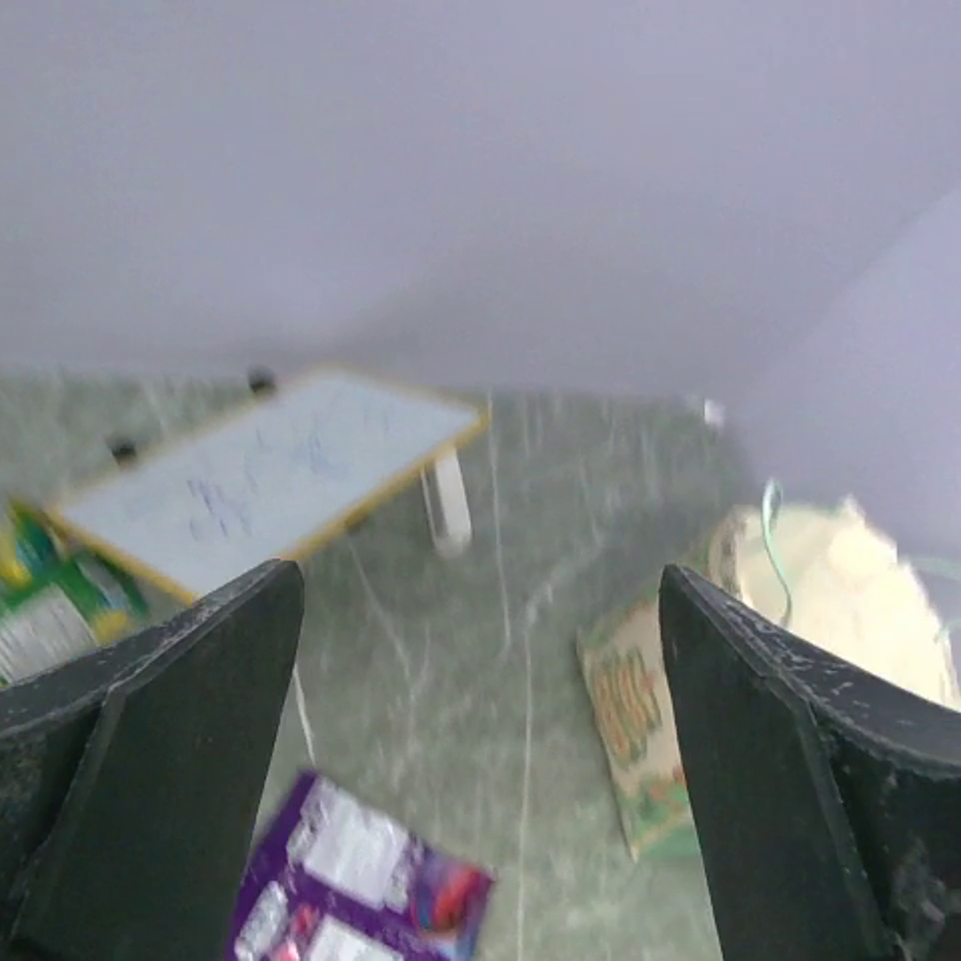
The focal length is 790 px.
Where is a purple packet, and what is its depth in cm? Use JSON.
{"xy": [341, 885], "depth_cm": 52.9}
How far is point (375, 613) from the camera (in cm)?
68.1
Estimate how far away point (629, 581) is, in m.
0.829
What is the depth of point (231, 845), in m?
0.114
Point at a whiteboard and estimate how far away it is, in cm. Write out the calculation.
Pixel: (257, 489)
Opposite edges: (113, 559), (443, 396)
Size in the image = √((443 - 113)² + (559 - 396)²) = 368 px
True size ≈ 30.1 cm
Distance = focal length · true size / size in the image = 790 · 30.1 / 368 = 64.6 cm
